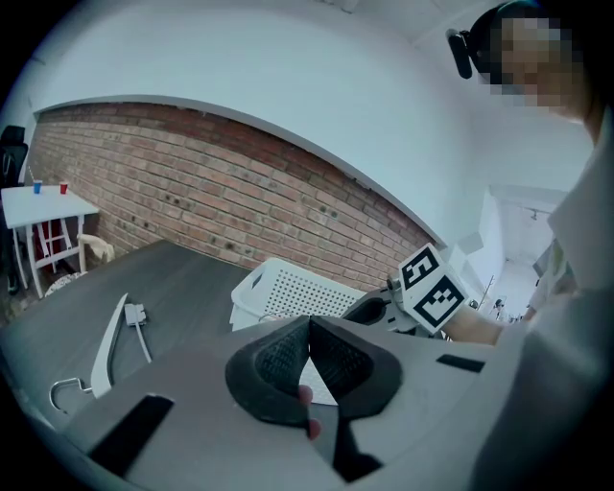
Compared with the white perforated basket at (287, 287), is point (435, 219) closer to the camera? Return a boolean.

false

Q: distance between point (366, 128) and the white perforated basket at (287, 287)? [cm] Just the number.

80.3

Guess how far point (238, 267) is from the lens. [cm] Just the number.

70.6

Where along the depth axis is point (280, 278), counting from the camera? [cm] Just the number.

42.0

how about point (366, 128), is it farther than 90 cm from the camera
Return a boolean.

false

